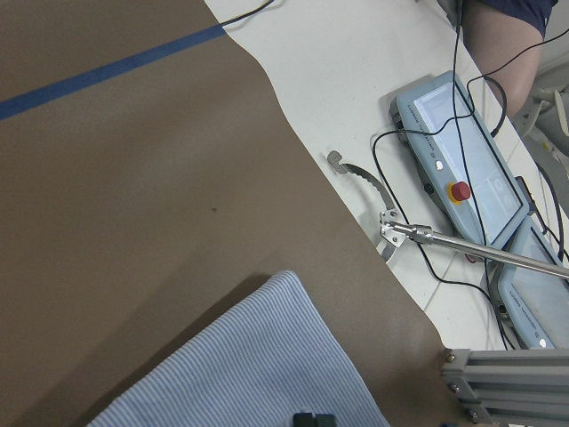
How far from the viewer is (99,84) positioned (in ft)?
0.916

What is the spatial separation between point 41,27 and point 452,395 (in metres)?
0.450

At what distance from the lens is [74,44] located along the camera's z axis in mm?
277

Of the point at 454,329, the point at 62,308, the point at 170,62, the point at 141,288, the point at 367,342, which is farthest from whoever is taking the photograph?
the point at 454,329

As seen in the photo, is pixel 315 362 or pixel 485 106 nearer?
pixel 315 362

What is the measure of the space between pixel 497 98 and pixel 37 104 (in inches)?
36.78

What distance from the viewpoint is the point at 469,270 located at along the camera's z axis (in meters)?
0.666

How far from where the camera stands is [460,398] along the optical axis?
38.9 centimetres

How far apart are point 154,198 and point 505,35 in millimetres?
973

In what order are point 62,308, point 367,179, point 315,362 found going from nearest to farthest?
point 62,308 < point 315,362 < point 367,179

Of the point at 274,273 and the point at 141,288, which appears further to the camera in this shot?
the point at 274,273

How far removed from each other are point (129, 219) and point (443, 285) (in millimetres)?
496

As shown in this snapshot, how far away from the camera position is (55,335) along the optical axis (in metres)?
0.225

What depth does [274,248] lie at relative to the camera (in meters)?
0.325

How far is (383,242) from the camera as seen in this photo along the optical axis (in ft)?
1.775

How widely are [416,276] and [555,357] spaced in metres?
0.263

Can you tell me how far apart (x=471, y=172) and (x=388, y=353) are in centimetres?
43.7

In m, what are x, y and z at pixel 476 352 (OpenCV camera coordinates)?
(0.178, 0.127, 0.383)

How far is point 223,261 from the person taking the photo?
296 millimetres

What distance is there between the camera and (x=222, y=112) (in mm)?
333

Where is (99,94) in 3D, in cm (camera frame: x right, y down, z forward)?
(-12.5, -8.1, 27.7)

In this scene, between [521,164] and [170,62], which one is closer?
[170,62]

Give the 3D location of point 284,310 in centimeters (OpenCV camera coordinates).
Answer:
(0.0, 6.4, 28.0)
